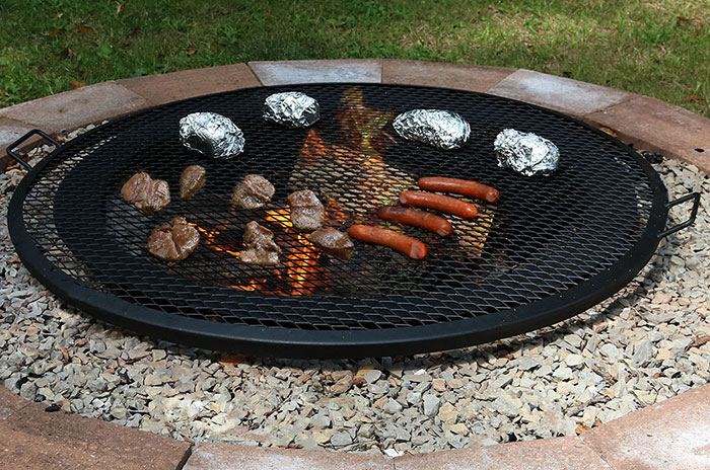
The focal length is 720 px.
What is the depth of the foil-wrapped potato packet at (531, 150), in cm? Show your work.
Edge pixels: (493, 147), (559, 160)
Actual size ≈ 22.8 cm
Size in pixels = √((559 − 493)² + (160 − 147)²) = 67 px
Distance from the camera = focal length × actual size / size in pixels = 720 × 22.8 / 67 = 245.0 cm
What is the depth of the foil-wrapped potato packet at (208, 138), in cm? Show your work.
Edge pixels: (178, 122), (245, 146)
Actual size ≈ 24.7 cm
Size in pixels = √((245 − 178)² + (146 − 122)²) = 71 px
Distance from the camera = focal length × actual size / size in pixels = 720 × 24.7 / 71 = 250.5 cm
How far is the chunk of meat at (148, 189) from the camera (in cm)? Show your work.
Edge pixels: (120, 191), (170, 192)
Actual size ≈ 16.3 cm
Size in pixels = √((170 − 120)² + (192 − 191)²) = 50 px
Distance from the camera = focal length × actual size / size in pixels = 720 × 16.3 / 50 = 234.7 cm
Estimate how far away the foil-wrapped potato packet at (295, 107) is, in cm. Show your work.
Edge pixels: (262, 109), (320, 109)
Actual size ≈ 21.5 cm
Size in pixels = 320 − 262 = 58 px
Distance from the camera = focal length × actual size / size in pixels = 720 × 21.5 / 58 = 266.9 cm
